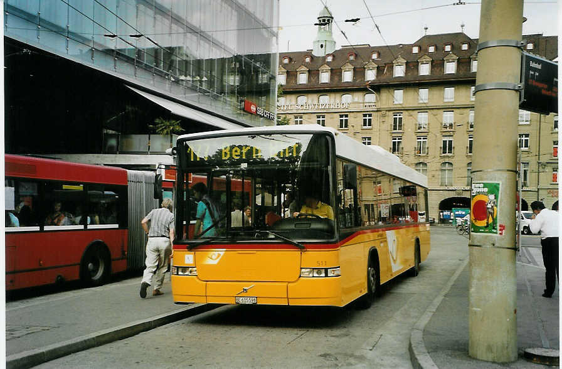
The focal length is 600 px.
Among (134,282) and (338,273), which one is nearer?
(338,273)

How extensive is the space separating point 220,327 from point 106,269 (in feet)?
19.0

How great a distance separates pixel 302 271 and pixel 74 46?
45.0 feet

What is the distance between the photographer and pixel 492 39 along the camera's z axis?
6.15 meters

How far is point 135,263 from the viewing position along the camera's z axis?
49.1 feet

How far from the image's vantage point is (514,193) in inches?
241

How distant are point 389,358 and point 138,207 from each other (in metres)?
9.59

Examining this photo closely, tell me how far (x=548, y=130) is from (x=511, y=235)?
515 cm

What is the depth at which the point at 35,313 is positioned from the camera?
364 inches

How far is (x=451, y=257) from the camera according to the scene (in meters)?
22.6

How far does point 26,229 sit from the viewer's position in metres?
11.1

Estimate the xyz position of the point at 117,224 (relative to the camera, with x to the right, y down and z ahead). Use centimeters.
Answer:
(-384, 94, 1419)

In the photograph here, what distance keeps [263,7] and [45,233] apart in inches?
740

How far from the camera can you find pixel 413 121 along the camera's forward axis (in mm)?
63156

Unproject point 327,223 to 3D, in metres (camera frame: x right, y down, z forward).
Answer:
(0.65, 0.54, 8.36)

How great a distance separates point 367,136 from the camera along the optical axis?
68.9 metres

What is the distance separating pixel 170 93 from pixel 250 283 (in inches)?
690

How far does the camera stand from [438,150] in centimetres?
6131

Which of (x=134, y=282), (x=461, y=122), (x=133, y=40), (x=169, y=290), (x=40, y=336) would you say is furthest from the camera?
(x=461, y=122)

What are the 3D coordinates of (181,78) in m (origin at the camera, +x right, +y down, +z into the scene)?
(-4.20, -4.49, 25.53)

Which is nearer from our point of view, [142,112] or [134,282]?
[134,282]

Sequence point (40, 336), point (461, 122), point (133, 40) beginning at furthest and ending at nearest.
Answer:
point (461, 122) > point (133, 40) > point (40, 336)

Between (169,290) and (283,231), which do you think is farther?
(169,290)
